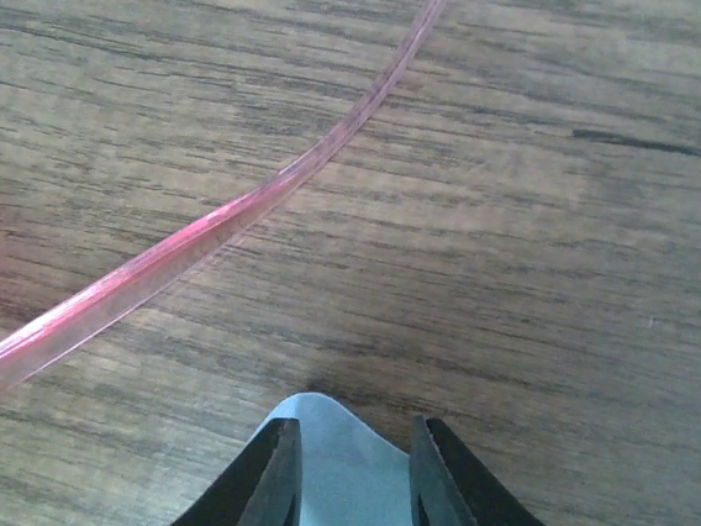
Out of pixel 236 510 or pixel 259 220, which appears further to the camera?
pixel 259 220

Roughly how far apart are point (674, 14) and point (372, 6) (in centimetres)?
6.4

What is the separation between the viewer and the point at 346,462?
9.5 cm

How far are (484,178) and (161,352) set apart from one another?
0.08 metres

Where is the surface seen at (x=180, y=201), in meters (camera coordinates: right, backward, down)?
(-0.038, -0.108, -0.014)

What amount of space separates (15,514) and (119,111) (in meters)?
0.09

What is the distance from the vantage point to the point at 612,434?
94 millimetres

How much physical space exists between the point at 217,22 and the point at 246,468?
0.318 feet

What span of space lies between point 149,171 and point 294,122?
1.37 inches

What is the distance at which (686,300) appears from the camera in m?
0.10

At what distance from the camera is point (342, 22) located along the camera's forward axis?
0.357ft

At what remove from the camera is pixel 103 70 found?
113mm

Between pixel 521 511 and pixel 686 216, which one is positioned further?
pixel 686 216

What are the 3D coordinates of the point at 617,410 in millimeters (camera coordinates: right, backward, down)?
(53, -95, 29)

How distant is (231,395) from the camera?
103mm

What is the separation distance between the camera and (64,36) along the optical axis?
11.5 centimetres

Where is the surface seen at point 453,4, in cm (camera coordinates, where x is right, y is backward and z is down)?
(2.3, -10.7, -5.7)

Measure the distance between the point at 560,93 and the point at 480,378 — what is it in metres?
0.06

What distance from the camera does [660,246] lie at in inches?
3.83

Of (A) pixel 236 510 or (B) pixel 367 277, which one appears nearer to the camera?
(A) pixel 236 510

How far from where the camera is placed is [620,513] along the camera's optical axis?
9.3cm
